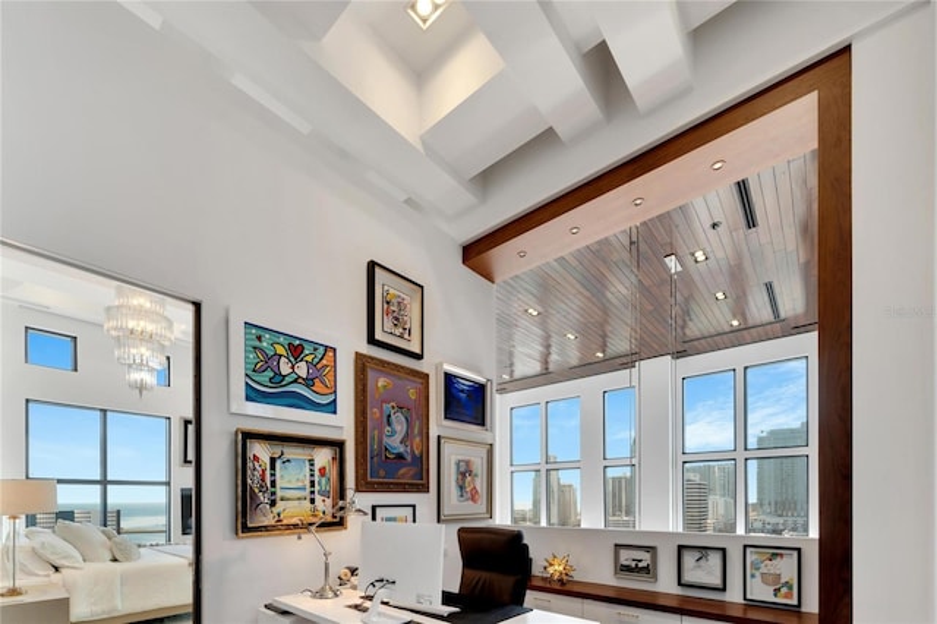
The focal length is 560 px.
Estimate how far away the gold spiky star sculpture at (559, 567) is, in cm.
515.6
